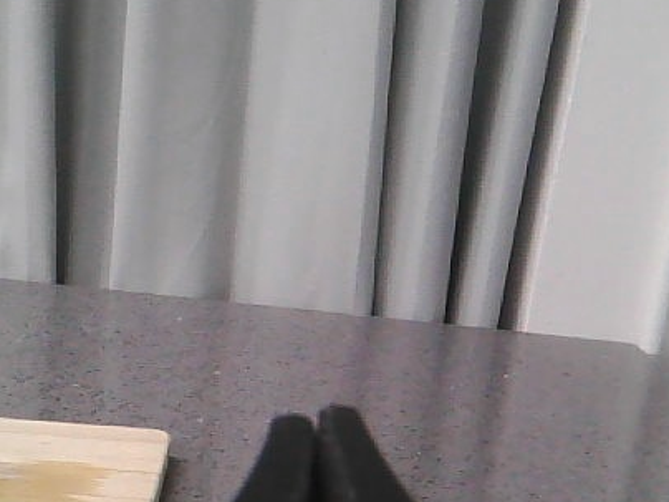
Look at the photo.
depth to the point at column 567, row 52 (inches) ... 29.2
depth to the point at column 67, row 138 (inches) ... 29.6
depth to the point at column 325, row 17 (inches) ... 28.3
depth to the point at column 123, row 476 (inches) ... 16.0
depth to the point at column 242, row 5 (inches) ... 28.6
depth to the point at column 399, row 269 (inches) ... 30.7
